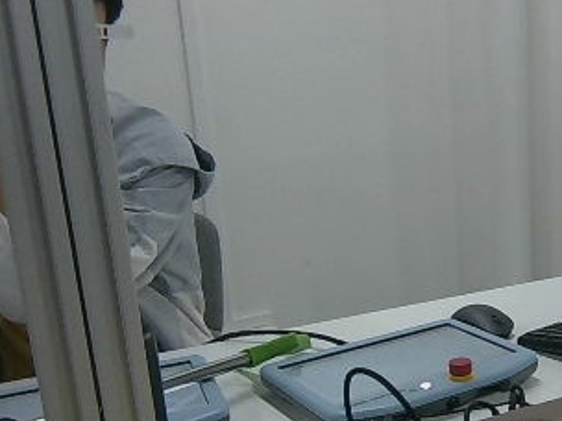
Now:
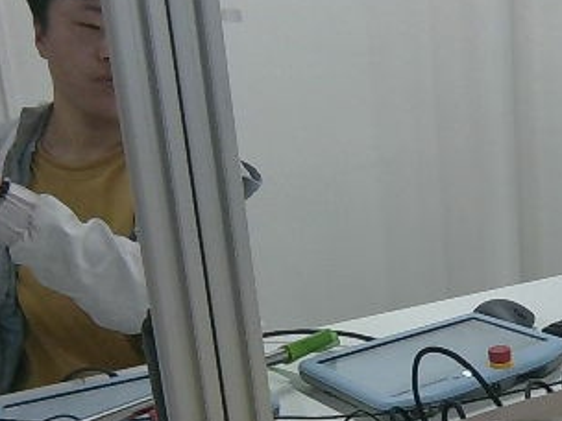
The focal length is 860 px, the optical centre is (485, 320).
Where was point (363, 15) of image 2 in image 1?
[379, 4]
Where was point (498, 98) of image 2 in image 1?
[512, 91]
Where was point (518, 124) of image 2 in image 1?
[533, 118]
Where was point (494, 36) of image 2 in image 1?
[510, 27]
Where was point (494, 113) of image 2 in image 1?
[508, 106]
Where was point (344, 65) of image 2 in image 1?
[359, 54]
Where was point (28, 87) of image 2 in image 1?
hidden
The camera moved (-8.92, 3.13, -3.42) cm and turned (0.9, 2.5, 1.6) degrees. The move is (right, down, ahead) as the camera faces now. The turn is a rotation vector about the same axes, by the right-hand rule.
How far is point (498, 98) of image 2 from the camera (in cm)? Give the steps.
Match in image 1: (512, 91)
Lens distortion: small
Without the rotation = (512, 91) rotated by (-0.9, -2.5, -1.6) degrees = (468, 105)
Disparity in x = 468 - 498 = -30 px
Pixels from centre = 468 - 485 = -17 px
Depth = (focal length · move right - pixels from centre · move ahead) / disparity = (860 · (-8.92) - (-17) · (-3.42)) / (-30) = (-7671.2 - 58.14) / (-30) = -7729.34 / (-30) = 257.6 cm
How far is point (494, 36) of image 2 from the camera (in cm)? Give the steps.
Match in image 1: (510, 27)
Lens distortion: small
Without the rotation = (510, 27) rotated by (-0.9, -2.5, -1.6) degrees = (464, 42)
Disparity in x = 464 - 494 = -30 px
Pixels from centre = 464 - 485 = -21 px
Depth = (focal length · move right - pixels from centre · move ahead) / disparity = (860 · (-8.92) - (-21) · (-3.42)) / (-30) = (-7671.2 - 71.82) / (-30) = -7743.02 / (-30) = 258.1 cm
